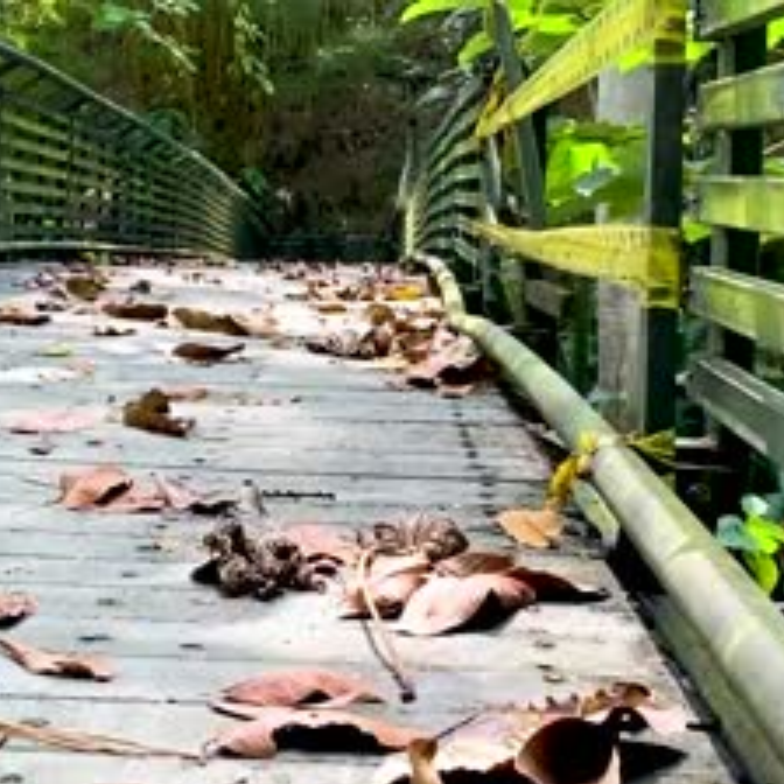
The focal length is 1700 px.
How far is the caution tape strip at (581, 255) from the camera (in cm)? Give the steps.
Endpoints: (472, 230), (682, 258)
True size: about 36.2 cm
Size in pixels = sqrt((682 - 472)^2 + (258 - 230)^2) = 212 px
Depth = focal length * true size / size in pixels = 1700 * 36.2 / 212 = 290.3 cm
